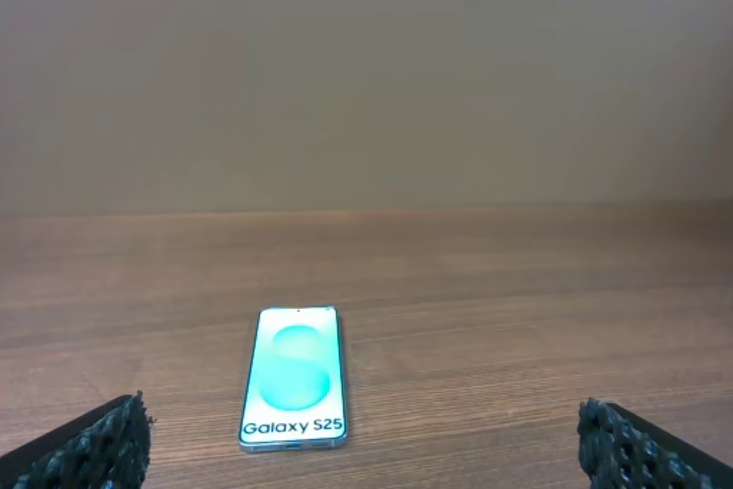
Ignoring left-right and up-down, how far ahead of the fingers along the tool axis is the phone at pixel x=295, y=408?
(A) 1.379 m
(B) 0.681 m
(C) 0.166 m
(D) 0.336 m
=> C
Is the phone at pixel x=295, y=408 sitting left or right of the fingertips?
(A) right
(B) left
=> B
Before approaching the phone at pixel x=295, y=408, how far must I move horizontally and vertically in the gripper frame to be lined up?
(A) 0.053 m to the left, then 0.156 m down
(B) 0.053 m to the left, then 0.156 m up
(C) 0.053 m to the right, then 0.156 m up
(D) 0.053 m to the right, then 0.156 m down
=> A
